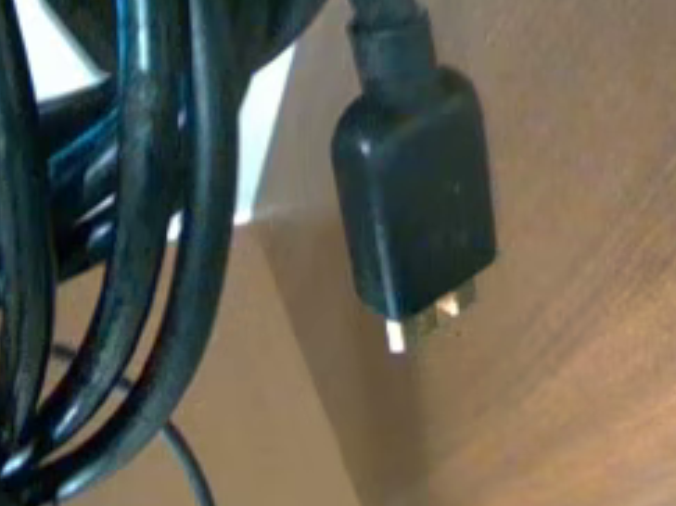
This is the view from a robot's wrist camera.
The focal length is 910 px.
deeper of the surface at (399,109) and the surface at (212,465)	surface at (212,465)
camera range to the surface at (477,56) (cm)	60.3
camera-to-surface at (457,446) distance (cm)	78.0
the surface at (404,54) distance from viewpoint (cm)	10.8
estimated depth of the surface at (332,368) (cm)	104.6
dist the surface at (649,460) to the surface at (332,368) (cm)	54.4
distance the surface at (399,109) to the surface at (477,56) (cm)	51.4
